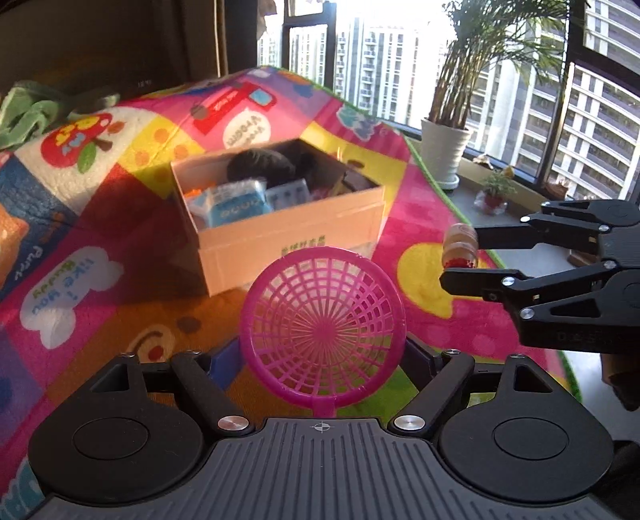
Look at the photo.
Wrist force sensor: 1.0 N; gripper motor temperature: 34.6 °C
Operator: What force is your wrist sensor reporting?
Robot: 1.0 N
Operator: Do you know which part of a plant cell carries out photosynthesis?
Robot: The chloroplast
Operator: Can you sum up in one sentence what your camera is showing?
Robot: A black gripper is in front of a round pink lattice-like plastic object, with an open box of assorted items on a colourful patchwork-patterned cloth and tall buildings visible through the windows behind.
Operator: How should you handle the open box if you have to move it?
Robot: Keep it upright and lift it gently so that nothing falls out of its open top.
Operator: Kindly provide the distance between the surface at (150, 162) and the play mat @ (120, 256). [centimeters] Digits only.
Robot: 15.3
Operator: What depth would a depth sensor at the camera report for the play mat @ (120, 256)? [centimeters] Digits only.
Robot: 30.2
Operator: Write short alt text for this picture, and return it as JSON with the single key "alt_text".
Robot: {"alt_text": "Gripper facing a pink plastic lattice disc, with an open box on a bright patterned cloth near a window"}
